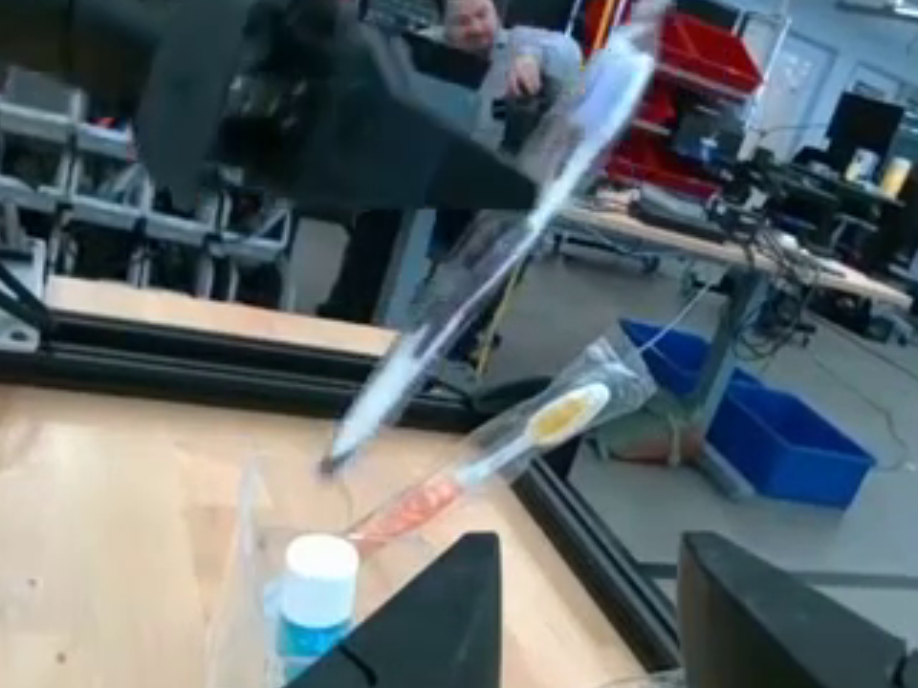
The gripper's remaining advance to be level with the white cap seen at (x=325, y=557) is 15.2 centimeters.
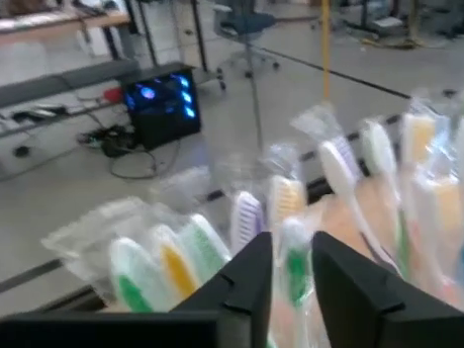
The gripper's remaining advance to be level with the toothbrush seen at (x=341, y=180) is 6.2 centimeters.
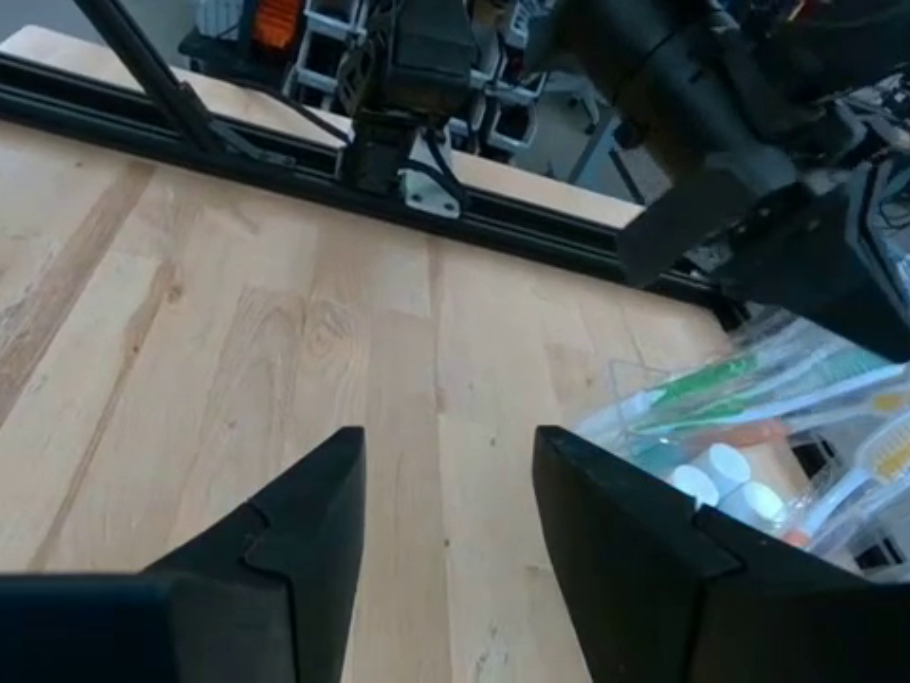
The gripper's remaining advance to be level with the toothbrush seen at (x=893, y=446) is 10.5 centimeters.
